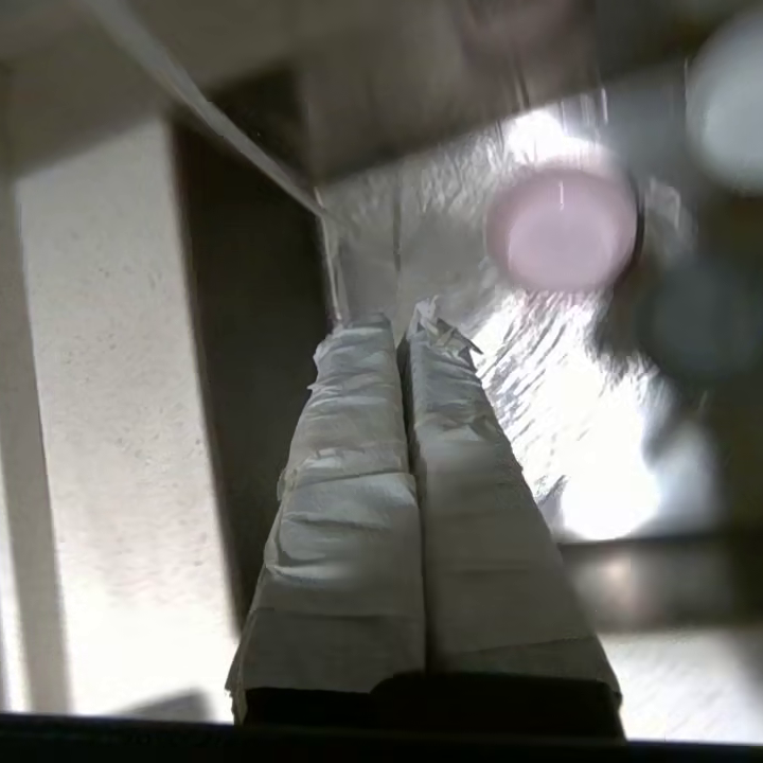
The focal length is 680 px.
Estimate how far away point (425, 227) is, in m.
0.644
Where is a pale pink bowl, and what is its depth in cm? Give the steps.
Position in the image: (563, 215)
Endpoints: (485, 228), (636, 228)
Size in pixels = 636 - 485 = 151 px
True size: about 12.1 cm
Distance = focal length * true size / size in pixels = 680 * 12.1 / 151 = 54.5 cm
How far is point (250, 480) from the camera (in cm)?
50.8
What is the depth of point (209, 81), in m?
0.479
